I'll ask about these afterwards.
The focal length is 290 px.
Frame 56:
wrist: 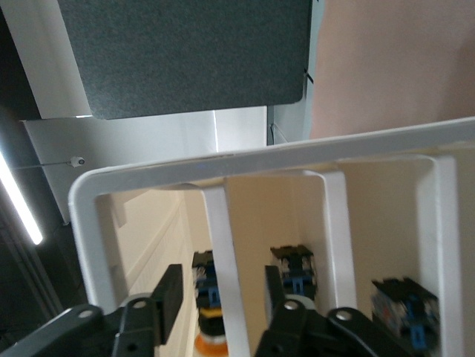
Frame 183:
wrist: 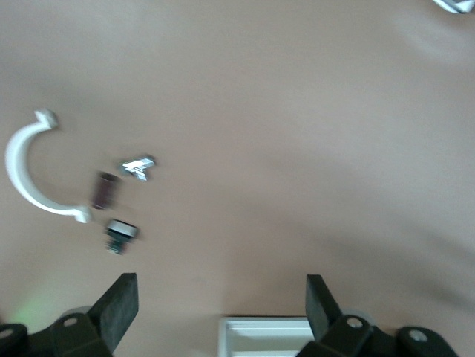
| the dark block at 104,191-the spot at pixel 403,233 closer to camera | the dark block at 104,191 |
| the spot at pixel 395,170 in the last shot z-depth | 546 mm |
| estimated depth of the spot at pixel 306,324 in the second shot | 623 mm |
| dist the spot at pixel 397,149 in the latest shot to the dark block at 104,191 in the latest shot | 538 mm |
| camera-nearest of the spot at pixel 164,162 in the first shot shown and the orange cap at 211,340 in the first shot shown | the spot at pixel 164,162 in the first shot shown |
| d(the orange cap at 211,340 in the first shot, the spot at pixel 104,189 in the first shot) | 154 mm |
